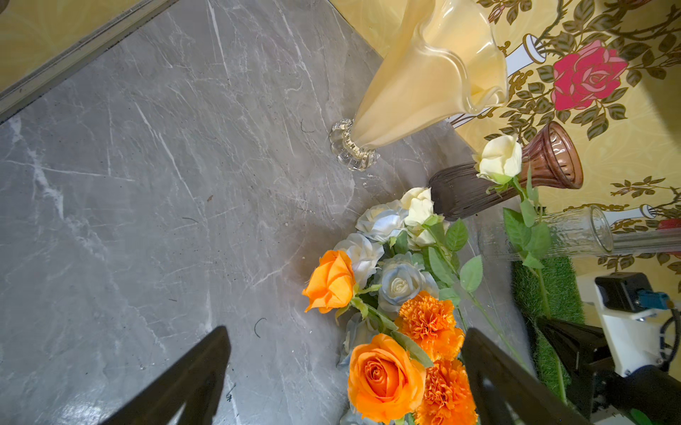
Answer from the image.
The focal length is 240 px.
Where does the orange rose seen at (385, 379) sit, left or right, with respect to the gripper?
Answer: Right
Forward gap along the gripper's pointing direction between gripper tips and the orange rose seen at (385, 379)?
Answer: 6.9cm
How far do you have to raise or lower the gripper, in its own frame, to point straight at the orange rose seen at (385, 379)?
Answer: Down by 15.1cm
